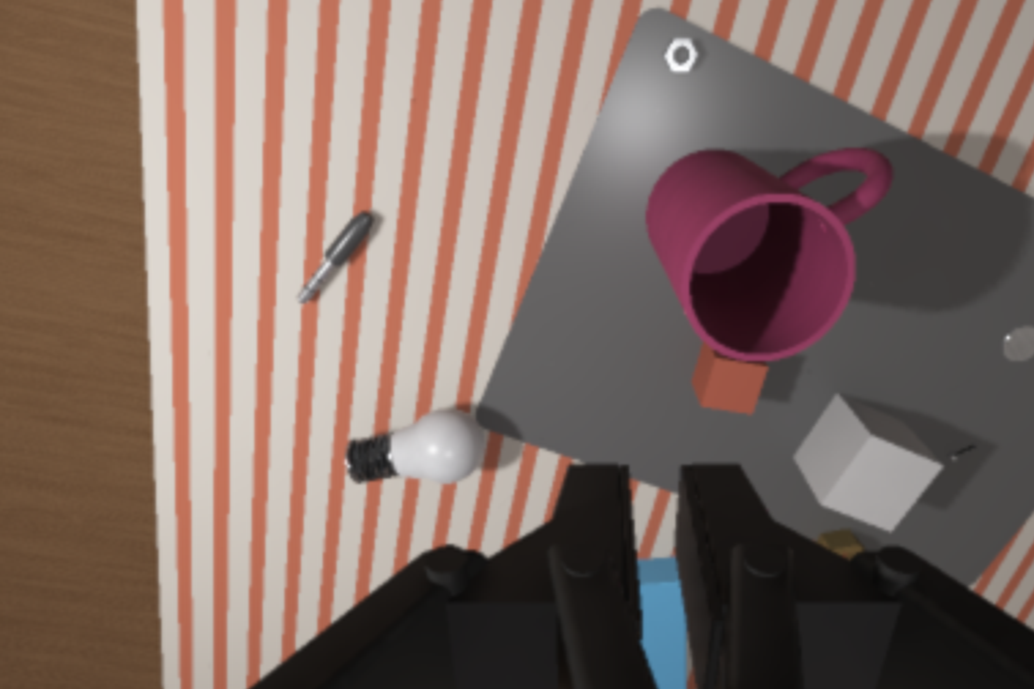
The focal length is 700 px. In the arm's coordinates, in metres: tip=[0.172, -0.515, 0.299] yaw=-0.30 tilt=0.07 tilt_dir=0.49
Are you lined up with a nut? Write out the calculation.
Nut: at (687, 61)
Spot straight below the gripper: (579, 172)
Gap right in the image ≈ 0.050 m
Gap up in the image ≈ 0.051 m
Image right, in the arm's axes = (cos(yaw), sin(yaw)) = (cos(-0.30), sin(-0.30)) = (0.955, -0.296)
Image up, in the arm's axes = (-sin(yaw), cos(yaw)) = (0.296, 0.955)
Move = gap right × image right + gap up × image up = 0.050 × (0.955, -0.296) + 0.051 × (0.296, 0.955) = (0.063, 0.034) m
Goal = tip + move = (0.172, -0.515) + (0.063, 0.034) = (0.235, -0.481) m
Length of the move = √(0.063² + 0.034²) = 0.072 m
Lined up (within 0.02 m)? 0.072 ≥ 0.02, so no
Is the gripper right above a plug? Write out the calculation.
Plug: at (337, 252)
Spot straight below the gripper: (579, 172)
Gap right in the image ≈ -0.123 m
Gap up in the image ≈ -0.039 m
Image right, in the arm's axes = (cos(yaw), sin(yaw)) = (cos(-0.30), sin(-0.30)) = (0.955, -0.296)
Image up, in the arm's axes = (-sin(yaw), cos(yaw)) = (0.296, 0.955)
Move = gap right × image right + gap up × image up = -0.123 × (0.955, -0.296) + (-0.039) × (0.296, 0.955) = (-0.129, -0.001) m
Goal = tip + move = (0.172, -0.515) + (-0.129, -0.001) = (0.043, -0.516) m
Length of the move = √((-0.129)² + (-0.001)²) = 0.129 m
Lined up (within 0.02 m)? 0.129 ≥ 0.02, so no
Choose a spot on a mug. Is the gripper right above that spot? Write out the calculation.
Mug: at (764, 250)
Spot straight below the gripper: (579, 172)
Gap right in the image ≈ 0.094 m
Gap up in the image ≈ -0.037 m
Image right, in the arm's axes = (cos(yaw), sin(yaw)) = (cos(-0.30), sin(-0.30)) = (0.955, -0.296)
Image up, in the arm's axes = (-sin(yaw), cos(yaw)) = (0.296, 0.955)
Move = gap right × image right + gap up × image up = 0.094 × (0.955, -0.296) + (-0.037) × (0.296, 0.955) = (0.079, -0.063) m
Goal = tip + move = (0.172, -0.515) + (0.079, -0.063) = (0.251, -0.578) m
Length of the move = √(0.079² + (-0.063)²) = 0.101 m
Lined up (within 0.02 m)? 0.101 ≥ 0.02, so no
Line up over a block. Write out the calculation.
Block: at (728, 381)
Spot straight below the gripper: (579, 172)
Gap right in the image ≈ 0.078 m
Gap up in the image ≈ -0.105 m
Image right, in the arm's axes = (cos(yaw), sin(yaw)) = (cos(-0.30), sin(-0.30)) = (0.955, -0.296)
Image up, in the arm's axes = (-sin(yaw), cos(yaw)) = (0.296, 0.955)
Move = gap right × image right + gap up × image up = 0.078 × (0.955, -0.296) + (-0.105) × (0.296, 0.955) = (0.043, -0.123) m
Goal = tip + move = (0.172, -0.515) + (0.043, -0.123) = (0.215, -0.638) m
Length of the move = √(0.043² + (-0.123)²) = 0.130 m
Lined up before the move (within 0.02 m)? 0.130 ≥ 0.02, so no
